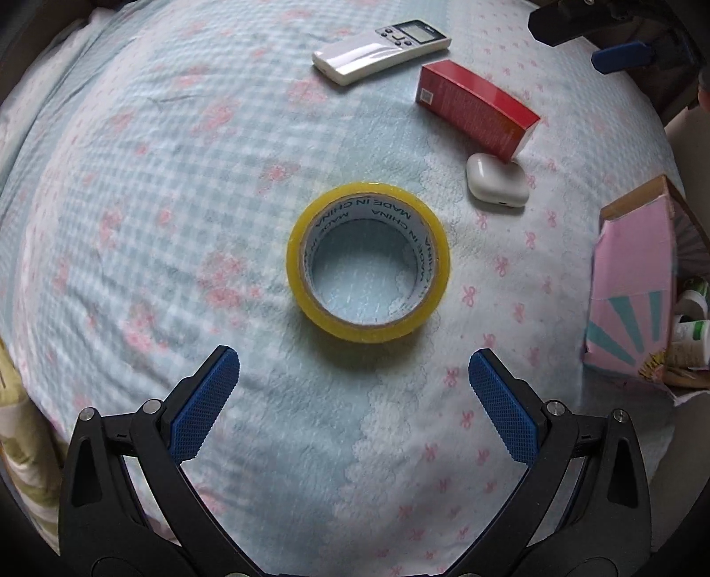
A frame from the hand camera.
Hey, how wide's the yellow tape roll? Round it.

9cm

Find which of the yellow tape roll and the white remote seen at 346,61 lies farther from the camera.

The white remote

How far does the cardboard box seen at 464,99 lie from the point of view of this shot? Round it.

17cm

